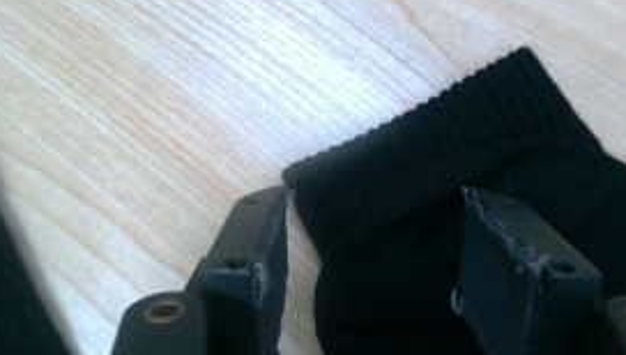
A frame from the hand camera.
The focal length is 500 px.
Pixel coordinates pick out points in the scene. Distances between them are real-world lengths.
measured distance pixel column 346, row 31 to pixel column 277, row 183	5 centimeters
measured distance pixel column 350, row 127 to pixel column 12, row 252	9 centimeters
measured distance pixel column 153, row 263 to pixel column 332, row 231	5 centimeters
depth of pixel column 332, row 231	10 centimeters
pixel column 346, row 31 range from camera	14 centimeters
pixel column 12, row 252 camera depth	13 centimeters
depth to pixel column 277, row 183	13 centimeters
greater camera distance (pixel column 548, row 245, pixel column 153, row 263)	pixel column 153, row 263
